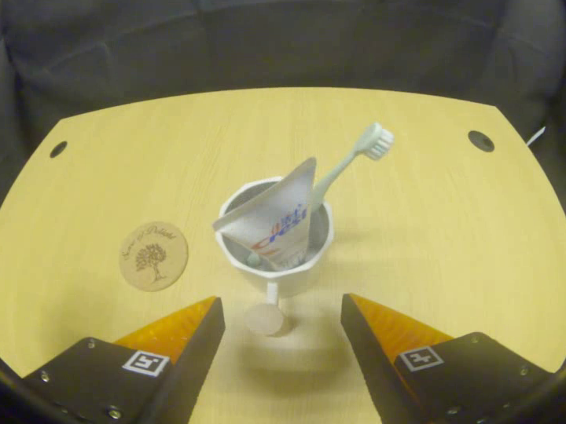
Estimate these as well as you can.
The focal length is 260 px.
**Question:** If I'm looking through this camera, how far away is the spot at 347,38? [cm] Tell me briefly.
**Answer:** The camera sees the spot at 347,38 at a depth of 39 centimetres.

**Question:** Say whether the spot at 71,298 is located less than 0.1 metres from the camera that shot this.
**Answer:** no

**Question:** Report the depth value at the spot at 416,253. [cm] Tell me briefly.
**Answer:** The camera is separated from the spot at 416,253 by 24 centimetres.

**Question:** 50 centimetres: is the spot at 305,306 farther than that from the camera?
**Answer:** no

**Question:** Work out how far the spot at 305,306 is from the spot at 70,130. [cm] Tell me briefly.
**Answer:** Going straight from the spot at 305,306 to the spot at 70,130 covers 69 centimetres.

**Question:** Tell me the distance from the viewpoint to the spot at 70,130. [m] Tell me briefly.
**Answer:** The spot at 70,130 has a depth from the camera of 0.46 metres.

